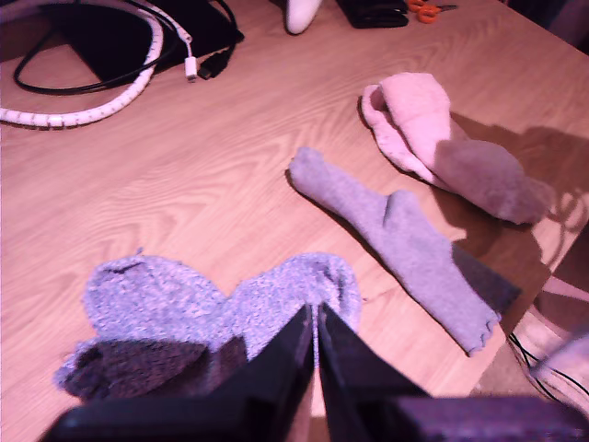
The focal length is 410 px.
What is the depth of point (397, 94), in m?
0.442
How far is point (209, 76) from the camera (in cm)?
47.4
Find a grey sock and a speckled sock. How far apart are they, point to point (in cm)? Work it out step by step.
Grey sock: pixel (458, 290), depth ≈ 36.5 cm
Speckled sock: pixel (156, 312), depth ≈ 30.6 cm
Gap across the image ≈ 24.4 cm
Depth gap = 36.5 - 30.6 = 5.9 cm
Distance = √(gap across the image² + depth gap²) = √(24.4² + 5.9²) = 25.1 cm
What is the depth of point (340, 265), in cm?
32.4
